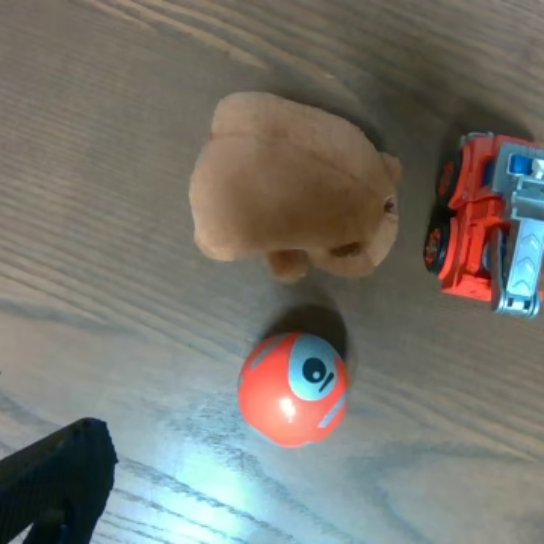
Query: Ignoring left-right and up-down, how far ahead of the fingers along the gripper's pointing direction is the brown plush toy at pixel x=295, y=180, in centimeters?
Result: approx. 13.9 cm
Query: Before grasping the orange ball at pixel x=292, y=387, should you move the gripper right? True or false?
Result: false
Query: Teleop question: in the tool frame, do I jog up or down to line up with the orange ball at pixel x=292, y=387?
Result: down
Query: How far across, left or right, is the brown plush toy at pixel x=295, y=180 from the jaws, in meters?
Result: 0.018 m left
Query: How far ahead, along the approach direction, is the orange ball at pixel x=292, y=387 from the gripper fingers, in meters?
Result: approx. 0.116 m
